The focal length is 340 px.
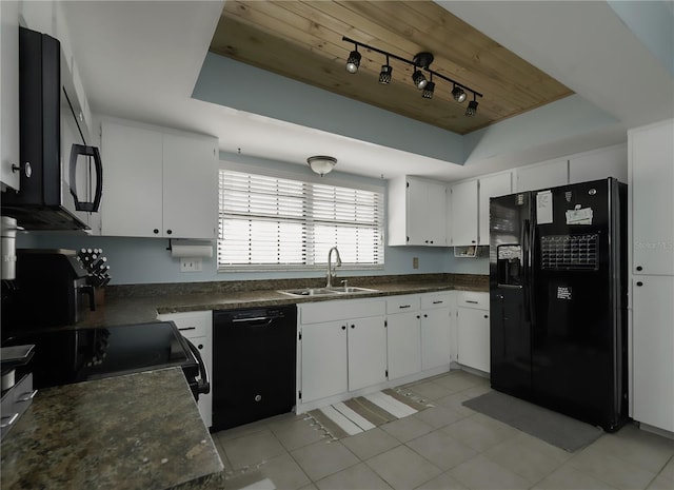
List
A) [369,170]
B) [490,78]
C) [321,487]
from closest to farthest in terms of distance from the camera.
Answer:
1. [321,487]
2. [490,78]
3. [369,170]

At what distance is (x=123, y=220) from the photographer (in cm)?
229

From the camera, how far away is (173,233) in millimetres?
2445

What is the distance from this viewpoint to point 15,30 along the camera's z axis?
81 cm

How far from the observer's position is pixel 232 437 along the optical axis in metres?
2.28

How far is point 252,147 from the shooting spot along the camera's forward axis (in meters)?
2.83

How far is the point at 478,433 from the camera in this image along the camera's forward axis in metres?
2.36

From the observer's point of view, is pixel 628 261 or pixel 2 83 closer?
pixel 2 83

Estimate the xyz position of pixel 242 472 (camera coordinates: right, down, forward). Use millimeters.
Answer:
(-535, 1291, 1935)

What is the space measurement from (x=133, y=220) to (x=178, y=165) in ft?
1.61

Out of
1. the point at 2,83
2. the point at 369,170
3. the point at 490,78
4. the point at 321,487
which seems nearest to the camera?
the point at 2,83

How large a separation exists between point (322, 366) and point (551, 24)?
252cm

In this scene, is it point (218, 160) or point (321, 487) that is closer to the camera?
point (321, 487)

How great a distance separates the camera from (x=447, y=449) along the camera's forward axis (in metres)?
2.18

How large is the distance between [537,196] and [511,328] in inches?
44.0

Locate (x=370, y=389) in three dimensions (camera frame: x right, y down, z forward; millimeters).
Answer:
(294, 1278, 3020)

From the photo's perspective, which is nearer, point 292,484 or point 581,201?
point 292,484

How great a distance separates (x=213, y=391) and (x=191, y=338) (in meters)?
0.39

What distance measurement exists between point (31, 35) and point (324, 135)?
6.14ft

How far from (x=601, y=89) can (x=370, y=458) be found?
254cm

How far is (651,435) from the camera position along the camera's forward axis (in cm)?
232

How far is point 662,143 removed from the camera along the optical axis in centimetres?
230

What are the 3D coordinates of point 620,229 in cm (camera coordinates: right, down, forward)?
(208, -12, 250)
